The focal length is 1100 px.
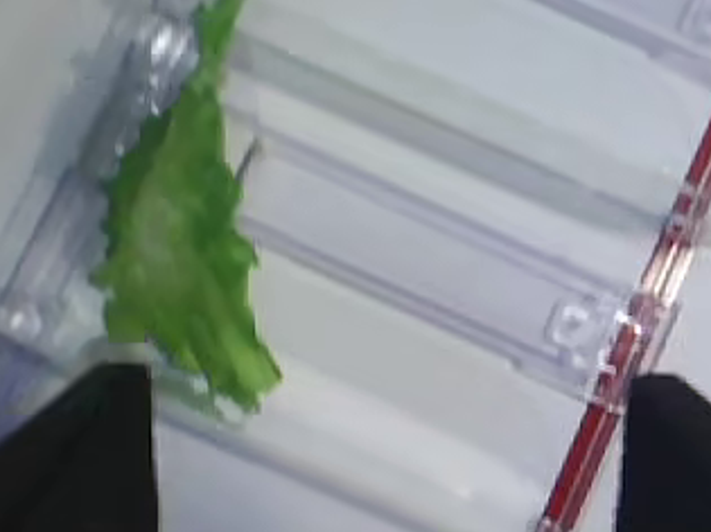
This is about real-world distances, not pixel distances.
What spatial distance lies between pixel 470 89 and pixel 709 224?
8.5 centimetres

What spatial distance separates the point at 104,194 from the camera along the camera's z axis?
0.326 metres

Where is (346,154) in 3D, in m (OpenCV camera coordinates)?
(-0.003, -0.034, 0.336)

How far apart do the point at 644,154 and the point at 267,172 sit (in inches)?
4.61

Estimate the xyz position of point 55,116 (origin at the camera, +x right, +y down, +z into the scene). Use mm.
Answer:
(-90, -45, 333)

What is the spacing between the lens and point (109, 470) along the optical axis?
10.5 cm

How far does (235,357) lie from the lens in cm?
25.6

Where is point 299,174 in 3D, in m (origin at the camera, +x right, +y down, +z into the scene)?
(-0.017, -0.028, 0.335)

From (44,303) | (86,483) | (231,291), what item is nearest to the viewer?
(86,483)

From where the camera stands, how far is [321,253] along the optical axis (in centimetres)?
33.4

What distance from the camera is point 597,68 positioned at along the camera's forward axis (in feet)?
1.115

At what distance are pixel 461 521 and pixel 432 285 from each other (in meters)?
0.070

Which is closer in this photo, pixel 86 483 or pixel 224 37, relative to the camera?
pixel 86 483

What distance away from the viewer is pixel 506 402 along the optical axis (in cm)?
33.3

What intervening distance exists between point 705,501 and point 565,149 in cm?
25.2

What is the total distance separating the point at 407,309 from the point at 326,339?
0.026 metres

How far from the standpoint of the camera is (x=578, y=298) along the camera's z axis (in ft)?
1.101

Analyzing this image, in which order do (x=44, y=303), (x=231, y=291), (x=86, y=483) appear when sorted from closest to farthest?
(x=86, y=483)
(x=231, y=291)
(x=44, y=303)

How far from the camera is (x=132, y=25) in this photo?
13.20 inches

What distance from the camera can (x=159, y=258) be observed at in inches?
10.84

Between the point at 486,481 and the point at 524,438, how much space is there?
0.67 inches

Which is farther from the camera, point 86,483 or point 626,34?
point 626,34
